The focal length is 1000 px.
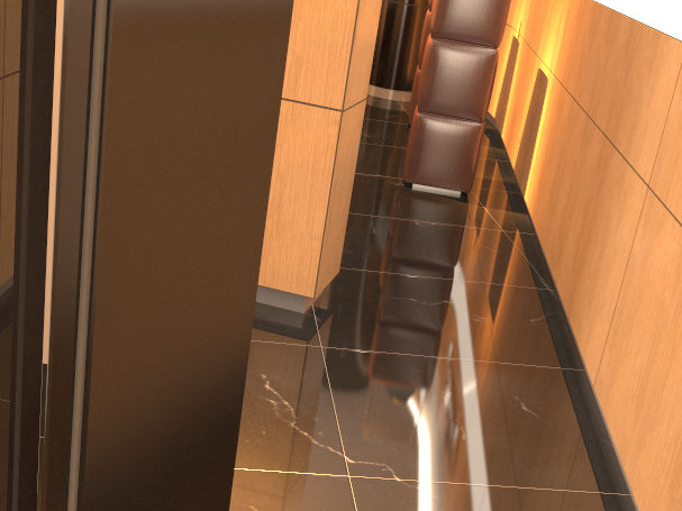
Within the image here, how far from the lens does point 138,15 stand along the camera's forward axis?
0.69 metres

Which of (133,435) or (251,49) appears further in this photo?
(251,49)

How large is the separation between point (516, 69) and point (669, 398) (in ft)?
19.0

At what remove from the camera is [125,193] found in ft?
2.40

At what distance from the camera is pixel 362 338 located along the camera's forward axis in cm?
429

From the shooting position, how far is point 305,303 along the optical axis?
4445mm

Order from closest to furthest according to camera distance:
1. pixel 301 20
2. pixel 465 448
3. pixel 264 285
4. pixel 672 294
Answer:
pixel 672 294 → pixel 465 448 → pixel 301 20 → pixel 264 285

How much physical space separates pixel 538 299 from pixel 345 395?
1.72 meters

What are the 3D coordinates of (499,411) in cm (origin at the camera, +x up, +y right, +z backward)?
(-60, 61, -382)

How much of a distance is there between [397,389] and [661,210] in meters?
1.20

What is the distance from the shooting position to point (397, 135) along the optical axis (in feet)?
27.8

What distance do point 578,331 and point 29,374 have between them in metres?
3.88

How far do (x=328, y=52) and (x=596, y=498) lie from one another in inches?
79.2

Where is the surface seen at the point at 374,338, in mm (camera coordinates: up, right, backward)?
(-361, 147, -4310)

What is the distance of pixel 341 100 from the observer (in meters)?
4.09

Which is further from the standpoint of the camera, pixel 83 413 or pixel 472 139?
pixel 472 139

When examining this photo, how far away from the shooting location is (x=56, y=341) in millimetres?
726

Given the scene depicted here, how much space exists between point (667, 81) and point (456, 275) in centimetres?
188

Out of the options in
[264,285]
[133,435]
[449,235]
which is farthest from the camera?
[449,235]

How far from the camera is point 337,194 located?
14.2ft

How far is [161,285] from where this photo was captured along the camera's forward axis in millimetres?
836

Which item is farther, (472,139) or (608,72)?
(472,139)

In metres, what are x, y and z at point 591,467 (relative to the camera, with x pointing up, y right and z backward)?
(-0.76, 0.89, -3.50)
